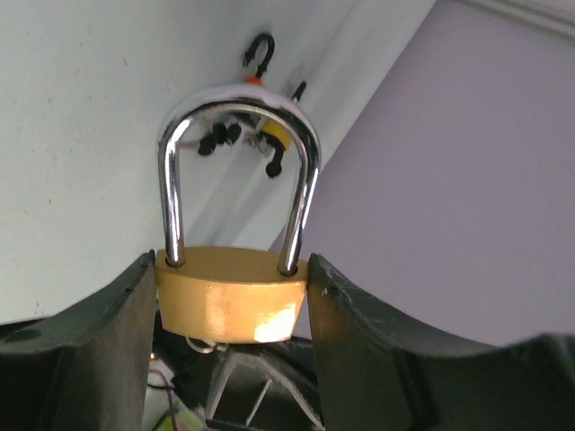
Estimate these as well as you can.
How wide is the brass padlock, so I know how far to open the claw (mm)? Just the number. -> 48
Where along the depth axis is the shackle at (x=239, y=98), counting from the camera (mm)? Just the number. -> 107
Between the shackle at (x=239, y=98) and the brass padlock at (x=231, y=294), how far is it (mm)? Just the number. -> 64
Find the depth of the brass padlock. Give it in mm. Just the number. -> 131
